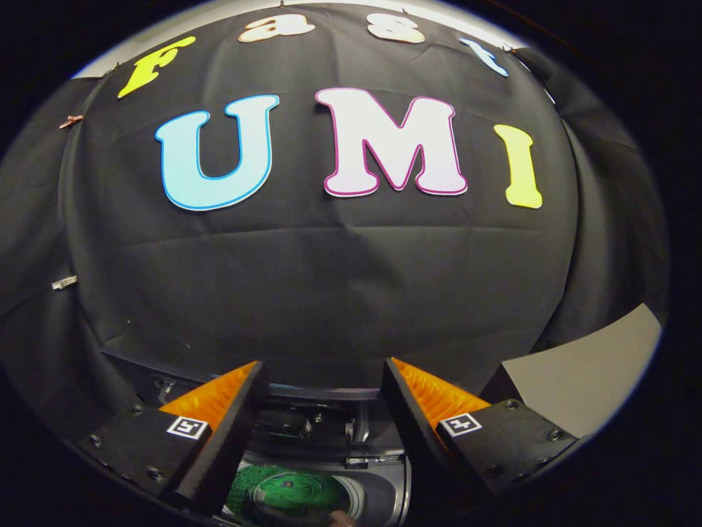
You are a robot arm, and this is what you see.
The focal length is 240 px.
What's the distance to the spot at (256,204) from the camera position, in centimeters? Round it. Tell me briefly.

About 46 cm.

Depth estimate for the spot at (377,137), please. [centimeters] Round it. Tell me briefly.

Estimated at 45 cm.

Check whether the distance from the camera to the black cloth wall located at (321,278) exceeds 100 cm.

nope

